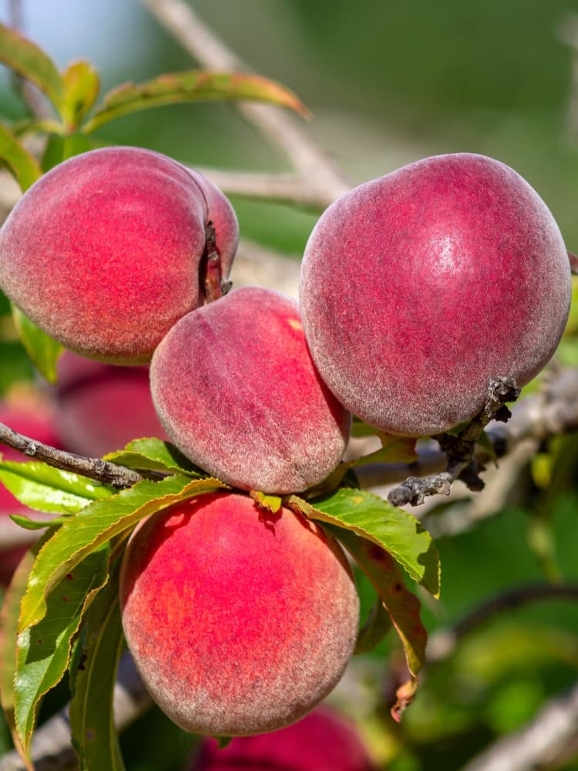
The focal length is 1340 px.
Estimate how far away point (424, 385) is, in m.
0.302
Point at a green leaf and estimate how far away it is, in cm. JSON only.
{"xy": [190, 93], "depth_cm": 41.0}
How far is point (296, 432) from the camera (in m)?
0.316
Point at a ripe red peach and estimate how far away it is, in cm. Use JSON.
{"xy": [434, 290], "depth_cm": 29.6}
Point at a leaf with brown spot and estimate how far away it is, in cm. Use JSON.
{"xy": [394, 608], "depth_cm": 32.5}
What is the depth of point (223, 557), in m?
0.313
